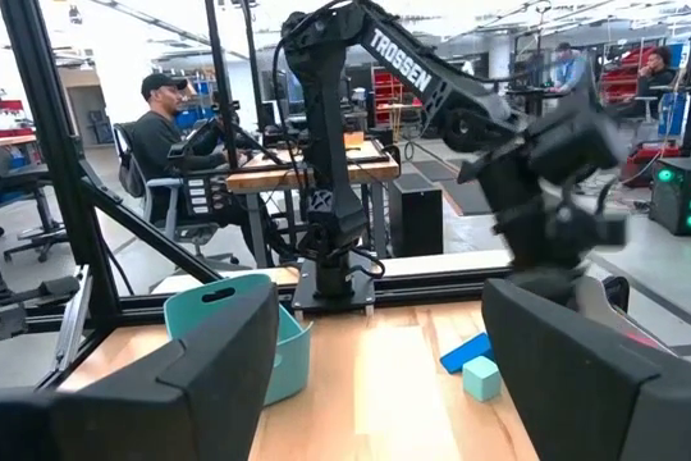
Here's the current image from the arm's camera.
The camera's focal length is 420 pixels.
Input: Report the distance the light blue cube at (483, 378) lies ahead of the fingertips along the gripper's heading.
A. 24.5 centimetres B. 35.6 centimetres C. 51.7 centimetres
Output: A
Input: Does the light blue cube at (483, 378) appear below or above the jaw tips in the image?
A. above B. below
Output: B
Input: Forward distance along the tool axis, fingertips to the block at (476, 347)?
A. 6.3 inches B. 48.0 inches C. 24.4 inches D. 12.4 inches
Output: D
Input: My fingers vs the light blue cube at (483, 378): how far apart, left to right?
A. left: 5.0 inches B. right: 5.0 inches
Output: B
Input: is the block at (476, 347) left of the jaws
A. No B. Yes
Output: A
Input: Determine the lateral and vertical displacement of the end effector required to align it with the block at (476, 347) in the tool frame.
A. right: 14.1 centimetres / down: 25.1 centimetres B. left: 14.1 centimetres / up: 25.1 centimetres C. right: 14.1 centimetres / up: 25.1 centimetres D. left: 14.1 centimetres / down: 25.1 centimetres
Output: A
